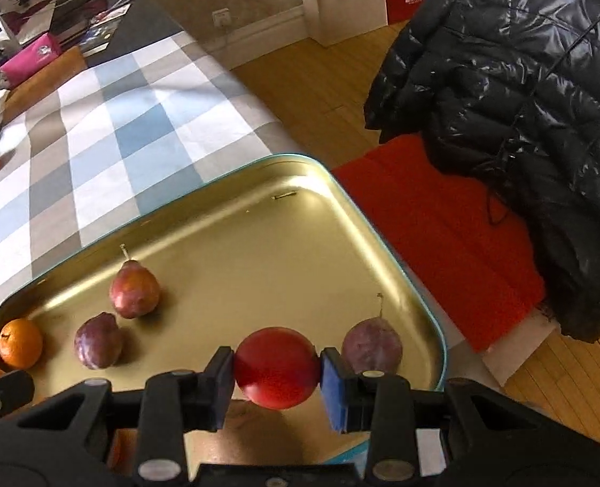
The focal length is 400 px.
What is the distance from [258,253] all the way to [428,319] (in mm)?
134

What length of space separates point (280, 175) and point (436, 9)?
528mm

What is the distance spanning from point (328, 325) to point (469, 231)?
0.420m

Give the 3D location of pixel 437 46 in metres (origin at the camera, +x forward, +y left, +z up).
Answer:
(0.612, -0.244, 0.347)

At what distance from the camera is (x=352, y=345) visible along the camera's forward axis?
0.695ft

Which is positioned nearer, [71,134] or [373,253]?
[373,253]

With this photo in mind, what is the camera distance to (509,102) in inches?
20.55

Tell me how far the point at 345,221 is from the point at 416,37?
22.02 inches

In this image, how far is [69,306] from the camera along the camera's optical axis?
0.290 m

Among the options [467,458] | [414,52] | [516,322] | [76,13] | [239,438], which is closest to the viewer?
[467,458]

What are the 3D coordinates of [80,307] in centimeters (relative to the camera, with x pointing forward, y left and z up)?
(28.8, 17.8, -5.1)

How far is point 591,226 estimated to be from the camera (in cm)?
44.0

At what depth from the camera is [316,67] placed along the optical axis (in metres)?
1.662

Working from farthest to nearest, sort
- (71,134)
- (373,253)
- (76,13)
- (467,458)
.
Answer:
(76,13), (71,134), (373,253), (467,458)

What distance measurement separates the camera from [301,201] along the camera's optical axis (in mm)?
312

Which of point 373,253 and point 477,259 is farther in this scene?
point 477,259

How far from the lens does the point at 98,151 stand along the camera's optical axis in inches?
16.01

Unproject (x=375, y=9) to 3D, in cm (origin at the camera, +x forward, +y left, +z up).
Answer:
(172.0, -38.9, 116.7)

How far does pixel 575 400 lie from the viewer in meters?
0.788

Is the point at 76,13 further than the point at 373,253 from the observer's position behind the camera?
Yes

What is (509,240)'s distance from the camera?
21.86 inches

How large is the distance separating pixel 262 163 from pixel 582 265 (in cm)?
44.3

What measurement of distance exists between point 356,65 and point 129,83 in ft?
4.503
